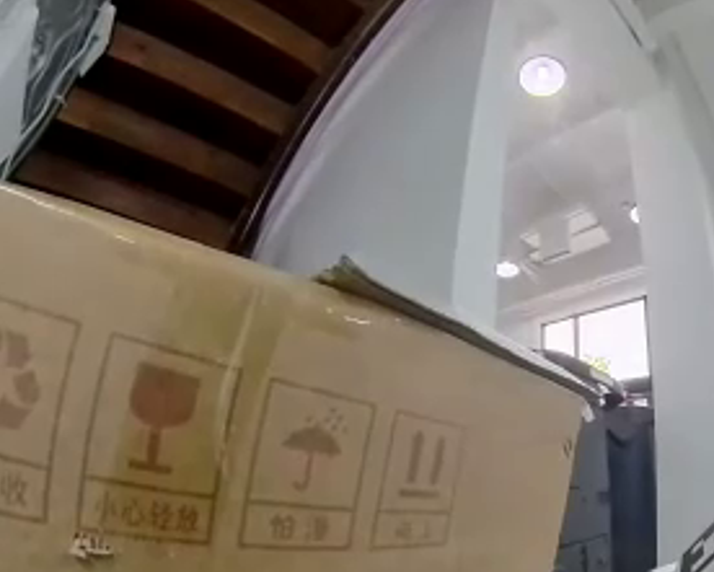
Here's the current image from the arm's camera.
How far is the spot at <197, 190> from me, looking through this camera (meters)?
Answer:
1.90
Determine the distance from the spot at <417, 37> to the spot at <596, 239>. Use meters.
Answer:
2.49
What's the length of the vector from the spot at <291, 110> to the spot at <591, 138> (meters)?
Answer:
1.89
